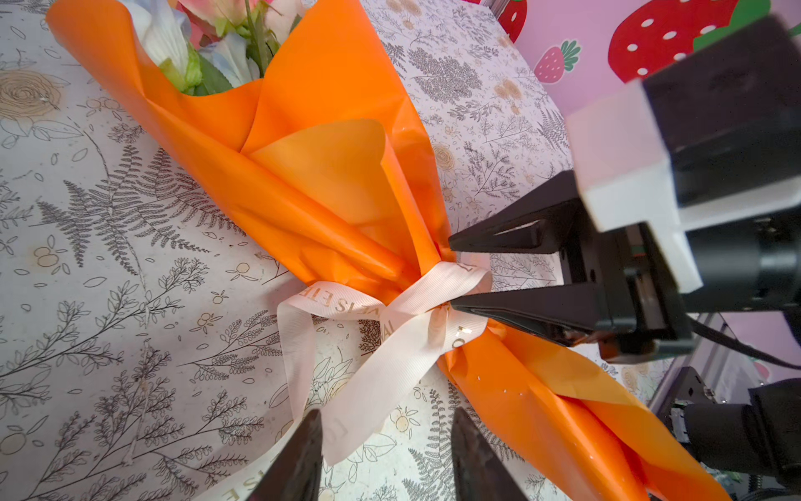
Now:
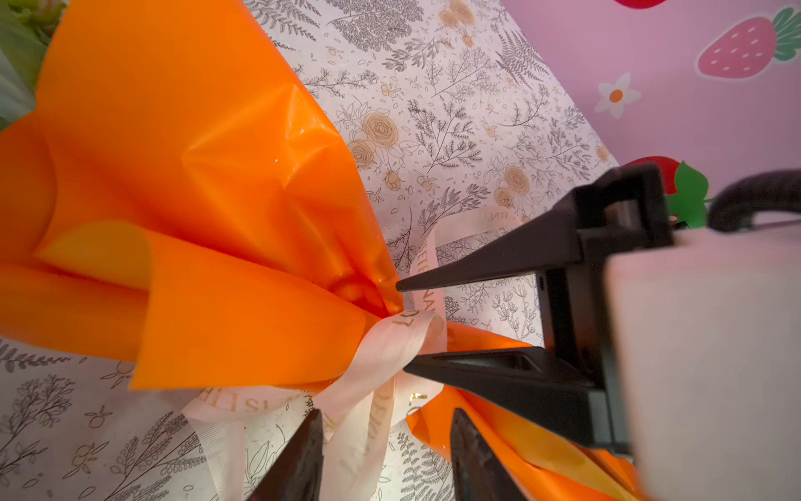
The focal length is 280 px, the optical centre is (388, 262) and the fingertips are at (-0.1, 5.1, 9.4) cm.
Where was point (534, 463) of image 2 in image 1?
[556, 391]
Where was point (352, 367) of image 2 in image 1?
[418, 285]
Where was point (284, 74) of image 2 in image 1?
[400, 90]
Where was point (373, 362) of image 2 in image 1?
[435, 286]
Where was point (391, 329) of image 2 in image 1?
[454, 268]
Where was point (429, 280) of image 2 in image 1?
[474, 230]
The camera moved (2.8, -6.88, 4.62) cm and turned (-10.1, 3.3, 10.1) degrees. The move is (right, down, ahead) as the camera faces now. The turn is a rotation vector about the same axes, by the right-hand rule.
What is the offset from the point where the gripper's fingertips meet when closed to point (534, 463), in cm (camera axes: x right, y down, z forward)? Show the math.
In image 1: (556, 391)
Lens distortion: small
Corrected for the turn = (556, 391) rotated by (10.1, -3.3, -10.1) degrees = (541, 306)
Shift in y = 306 − 463 = -157 px
Pixels from centre = 306 − 262 = 44 px
Depth = (focal length × move down − pixels from centre × move ahead) ÷ shift = (280 × (-6.88) − 44 × 4.62) ÷ (-157) = (-1926.4 − 203.28) ÷ (-157) = -2129.68 ÷ (-157) = 13.6 cm
Right of the camera ≈ 7.2 cm
Down from the camera ≈ 9.2 cm
Offset = (right, down, depth) − fingertips = (7.2, 9.2, 13.6) − (-0.1, 5.1, 9.4) = (7.3, 4.1, 4.2) cm
Between the fingers? no
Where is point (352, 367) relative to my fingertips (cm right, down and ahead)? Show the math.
In image 1: (418, 285)
Lens distortion: small
Corrected for the turn = (418, 285) rotated by (10.1, -3.3, -10.1) degrees = (401, 232)
Shift in y = 232 − 367 = -135 px
Pixels from centre = 232 − 262 = -30 px
Depth = (focal length × move down − pixels from centre × move ahead) ÷ shift = (280 × (-6.88) − (-30) × 4.62) ÷ (-135) = (-1926.4 − (-138.6)) ÷ (-135) = -1787.8 ÷ (-135) = 13.2 cm
Right of the camera ≈ -1.7 cm
Down from the camera ≈ 4.7 cm
Offset = (right, down, depth) − fingertips = (-1.7, 4.7, 13.2) − (-0.1, 5.1, 9.4) = (-1.6, -0.4, 3.8) cm
Between the fingers? no
